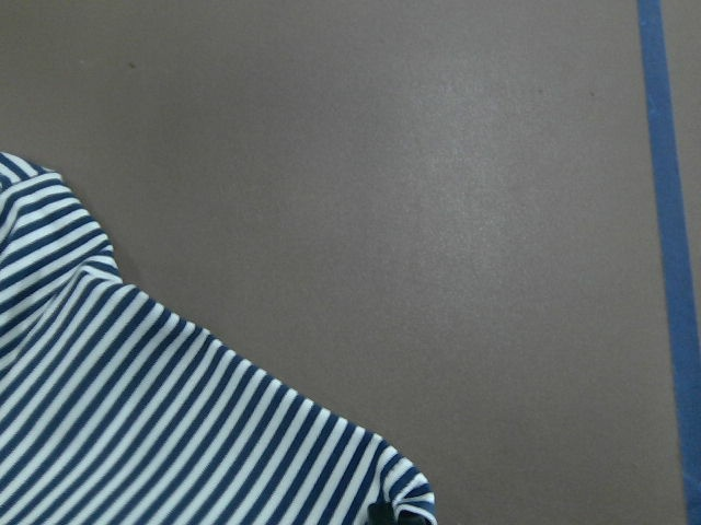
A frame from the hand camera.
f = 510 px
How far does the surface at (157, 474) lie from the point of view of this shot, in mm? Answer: 158 mm or so.
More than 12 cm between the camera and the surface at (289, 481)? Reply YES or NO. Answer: YES
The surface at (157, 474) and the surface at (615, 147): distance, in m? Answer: Best guess: 0.203 m.
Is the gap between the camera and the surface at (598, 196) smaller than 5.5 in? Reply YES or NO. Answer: NO
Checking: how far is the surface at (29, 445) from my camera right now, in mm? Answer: It's 159 mm away.
